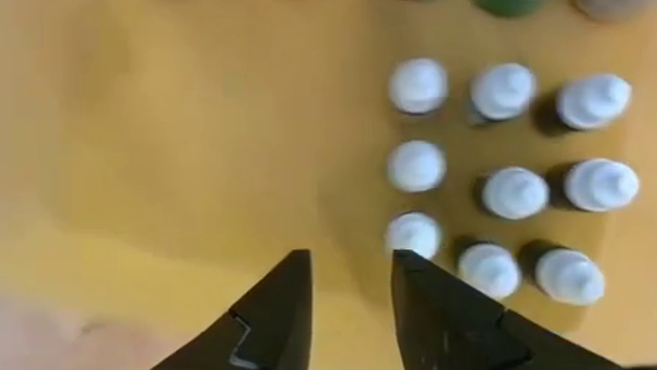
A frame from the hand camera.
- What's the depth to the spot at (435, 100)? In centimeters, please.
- Roughly 16.2 cm.
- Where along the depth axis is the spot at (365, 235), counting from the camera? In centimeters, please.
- Roughly 20.0 cm.
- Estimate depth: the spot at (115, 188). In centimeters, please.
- Roughly 20.9 cm.
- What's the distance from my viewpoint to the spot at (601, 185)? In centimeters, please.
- Roughly 15.2 cm.
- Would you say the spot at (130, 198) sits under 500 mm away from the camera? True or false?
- True.
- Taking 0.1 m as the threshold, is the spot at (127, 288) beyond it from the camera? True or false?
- True.
